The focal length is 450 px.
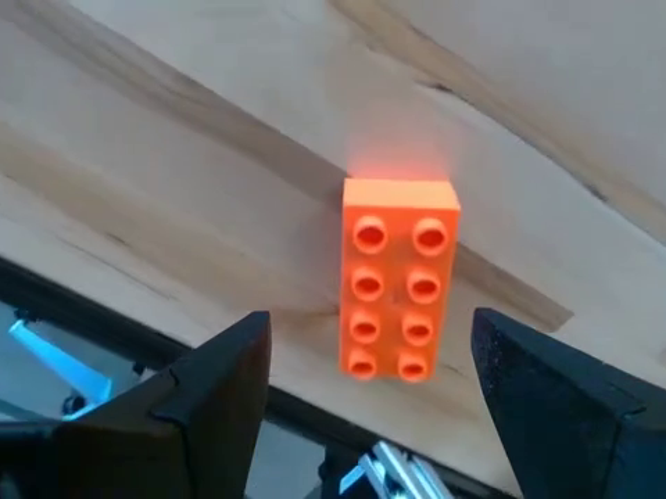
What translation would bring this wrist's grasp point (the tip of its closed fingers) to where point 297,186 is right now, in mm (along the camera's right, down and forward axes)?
(-22, -39, 37)

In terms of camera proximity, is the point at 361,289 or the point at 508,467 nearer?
the point at 361,289

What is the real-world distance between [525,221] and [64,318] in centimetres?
17.1

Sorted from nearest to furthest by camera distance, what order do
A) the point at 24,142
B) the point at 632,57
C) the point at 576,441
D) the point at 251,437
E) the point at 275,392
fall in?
the point at 576,441
the point at 251,437
the point at 632,57
the point at 24,142
the point at 275,392

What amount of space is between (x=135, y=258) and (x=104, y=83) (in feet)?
0.198

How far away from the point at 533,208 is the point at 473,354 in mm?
63

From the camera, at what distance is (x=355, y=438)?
0.198 metres

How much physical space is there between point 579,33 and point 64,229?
172 millimetres

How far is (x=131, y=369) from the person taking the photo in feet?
0.598

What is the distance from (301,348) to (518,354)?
10.7 centimetres

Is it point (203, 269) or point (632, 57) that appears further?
point (203, 269)

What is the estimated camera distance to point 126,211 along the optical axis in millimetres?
153

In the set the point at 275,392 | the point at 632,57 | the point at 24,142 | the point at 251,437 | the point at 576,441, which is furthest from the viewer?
the point at 275,392

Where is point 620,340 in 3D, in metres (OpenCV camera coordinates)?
(0.109, 0.034, 0.168)

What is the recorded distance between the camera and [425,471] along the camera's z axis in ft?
0.657

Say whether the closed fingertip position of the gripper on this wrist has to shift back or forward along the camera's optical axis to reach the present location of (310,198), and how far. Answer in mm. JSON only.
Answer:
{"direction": "forward", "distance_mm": 38}

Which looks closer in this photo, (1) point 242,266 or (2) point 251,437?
(2) point 251,437

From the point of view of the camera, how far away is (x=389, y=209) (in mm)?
120

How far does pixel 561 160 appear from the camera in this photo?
0.443 feet

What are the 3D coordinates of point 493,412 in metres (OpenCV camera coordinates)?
(0.034, 0.034, 0.094)

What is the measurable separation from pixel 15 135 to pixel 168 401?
0.125 meters

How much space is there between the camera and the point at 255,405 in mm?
90

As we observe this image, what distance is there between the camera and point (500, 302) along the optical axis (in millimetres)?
162

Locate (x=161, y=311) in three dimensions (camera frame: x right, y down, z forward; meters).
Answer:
(-0.065, 0.024, 0.171)

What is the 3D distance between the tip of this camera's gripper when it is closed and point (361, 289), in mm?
23

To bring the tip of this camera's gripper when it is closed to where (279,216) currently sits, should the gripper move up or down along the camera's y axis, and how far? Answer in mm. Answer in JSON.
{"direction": "up", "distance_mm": 30}

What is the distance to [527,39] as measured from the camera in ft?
0.390
